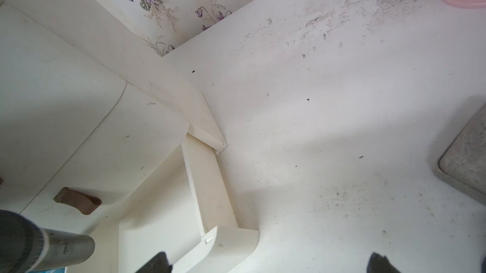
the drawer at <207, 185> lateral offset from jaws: left: 7cm
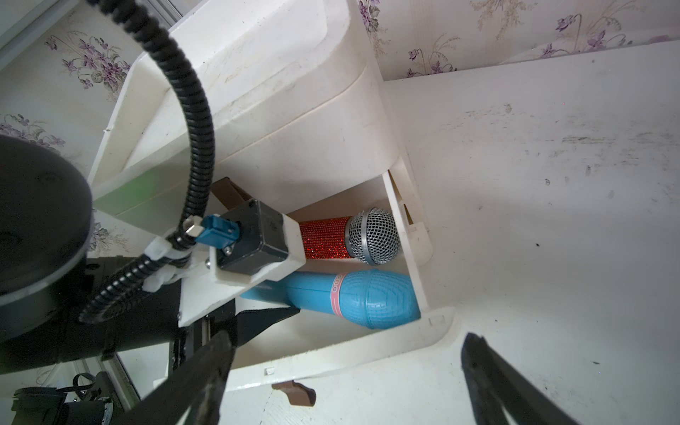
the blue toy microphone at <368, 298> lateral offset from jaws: right: 2cm
